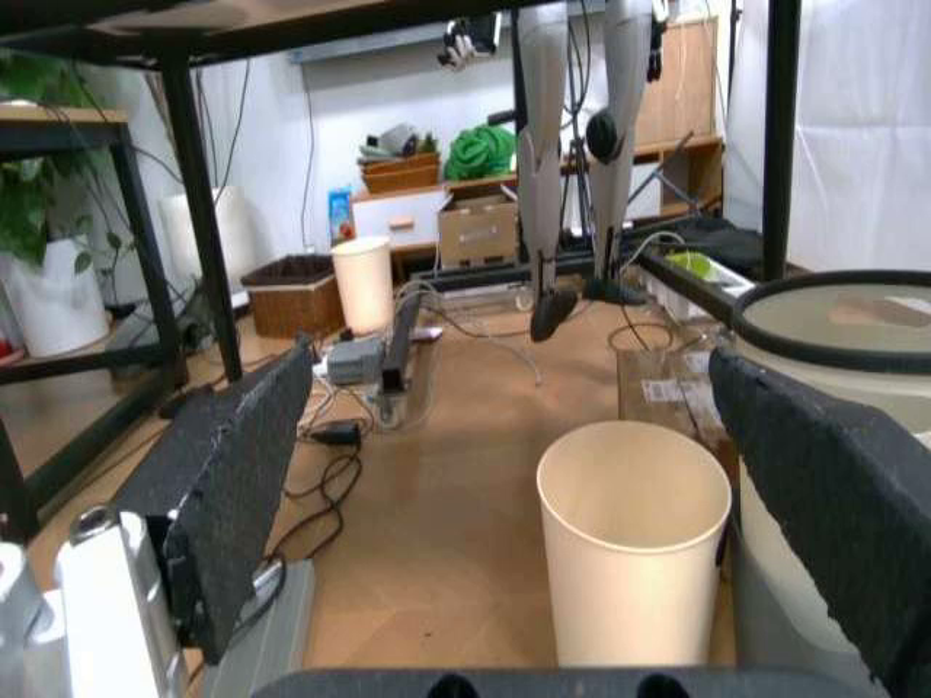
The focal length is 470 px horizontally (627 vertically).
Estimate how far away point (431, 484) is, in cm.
112.2
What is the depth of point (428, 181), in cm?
233.0
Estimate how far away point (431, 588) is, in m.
0.868
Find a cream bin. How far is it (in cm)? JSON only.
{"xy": [634, 559], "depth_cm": 50.2}
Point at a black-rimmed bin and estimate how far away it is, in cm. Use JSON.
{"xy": [842, 329], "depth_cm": 50.5}
